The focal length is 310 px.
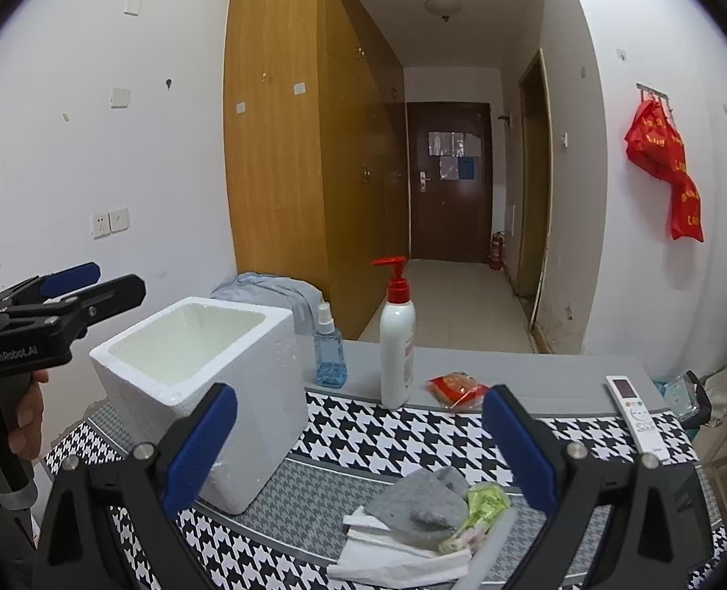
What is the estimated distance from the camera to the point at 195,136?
118.4 cm

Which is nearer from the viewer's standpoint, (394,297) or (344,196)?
(394,297)

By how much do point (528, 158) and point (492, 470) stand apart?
8.551 feet

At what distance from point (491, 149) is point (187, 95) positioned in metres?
3.219

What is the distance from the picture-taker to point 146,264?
104.5 centimetres

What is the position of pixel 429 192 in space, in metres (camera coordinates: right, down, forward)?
(0.806, -1.248, 3.525)

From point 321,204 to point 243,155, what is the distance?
0.529 m

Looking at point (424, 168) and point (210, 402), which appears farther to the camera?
point (424, 168)

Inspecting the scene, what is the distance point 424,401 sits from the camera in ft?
1.300

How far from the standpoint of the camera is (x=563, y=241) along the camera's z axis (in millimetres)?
1424

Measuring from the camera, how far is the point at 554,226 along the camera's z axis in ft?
5.168

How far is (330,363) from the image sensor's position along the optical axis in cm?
42.8

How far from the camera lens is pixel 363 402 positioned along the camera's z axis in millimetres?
404

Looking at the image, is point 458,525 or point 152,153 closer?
point 458,525

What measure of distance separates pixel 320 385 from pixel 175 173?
125.7 cm

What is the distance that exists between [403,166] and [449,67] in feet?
4.943

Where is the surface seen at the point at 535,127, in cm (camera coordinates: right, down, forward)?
(144.0, -140.7, 197.9)

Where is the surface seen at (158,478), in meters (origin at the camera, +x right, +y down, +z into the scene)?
(-0.052, 0.047, 0.054)

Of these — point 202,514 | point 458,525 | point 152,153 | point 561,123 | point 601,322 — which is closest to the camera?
point 458,525

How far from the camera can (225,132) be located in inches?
53.80

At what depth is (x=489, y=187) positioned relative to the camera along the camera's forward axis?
3.284 meters

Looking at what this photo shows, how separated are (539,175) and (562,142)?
0.917m

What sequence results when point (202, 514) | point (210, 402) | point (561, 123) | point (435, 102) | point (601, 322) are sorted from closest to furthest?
1. point (210, 402)
2. point (202, 514)
3. point (601, 322)
4. point (561, 123)
5. point (435, 102)
